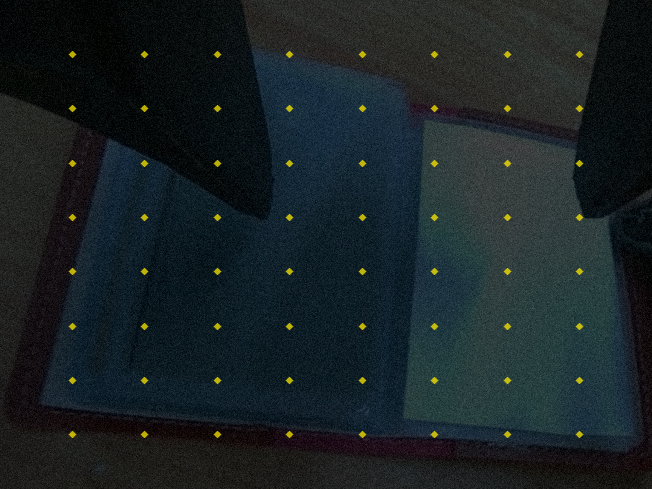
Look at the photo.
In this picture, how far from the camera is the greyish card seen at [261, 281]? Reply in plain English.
0.165 m.

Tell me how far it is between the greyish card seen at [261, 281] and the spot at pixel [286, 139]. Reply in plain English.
Around 0.041 m.

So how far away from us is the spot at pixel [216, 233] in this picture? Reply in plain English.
I'd estimate 0.169 m.

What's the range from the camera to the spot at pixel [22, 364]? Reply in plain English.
Looks like 0.156 m.

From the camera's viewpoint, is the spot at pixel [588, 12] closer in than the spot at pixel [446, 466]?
No.

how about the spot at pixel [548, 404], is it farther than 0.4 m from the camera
No.

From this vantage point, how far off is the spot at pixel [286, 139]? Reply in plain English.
0.181 m.

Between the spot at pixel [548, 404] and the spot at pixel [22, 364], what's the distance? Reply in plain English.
Roughly 0.125 m in a straight line.

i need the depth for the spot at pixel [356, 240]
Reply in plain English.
Roughly 0.173 m.

